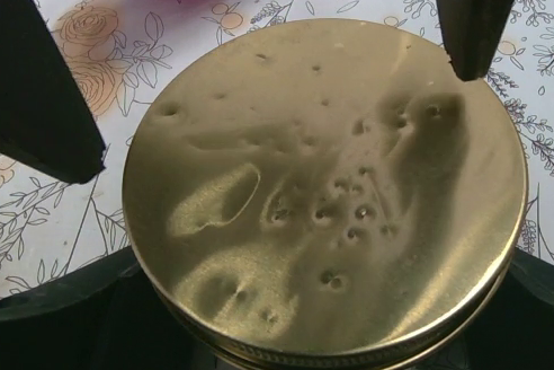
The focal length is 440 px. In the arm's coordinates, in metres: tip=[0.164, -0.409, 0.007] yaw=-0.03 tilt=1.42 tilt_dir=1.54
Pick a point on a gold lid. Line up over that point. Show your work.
Gold lid: pixel (324, 190)
Going straight down, the gripper lands at: (330, 222)
Gap right in the picture ≈ -0.002 m
Gap up in the picture ≈ -0.022 m, ignoring height (the point only appears above the landing spot because of the viewpoint)
Picture right, in the arm's axes = (cos(yaw), sin(yaw)) = (cos(-0.03), sin(-0.03)) = (1.000, -0.030)
Picture up, in the arm's axes = (-sin(yaw), cos(yaw)) = (0.030, 1.000)
Move = gap right × picture right + gap up × picture up = -0.002 × (1.000, -0.030) + (-0.022) × (0.030, 1.000) = (-0.003, -0.022) m
Target = tip + move = (0.164, -0.409) + (-0.003, -0.022) = (0.161, -0.431) m
Length of the move = √((-0.003)² + (-0.022)²) = 0.022 m
Lined up to begin with (within 0.02 m)? 0.022 ≥ 0.02, so no
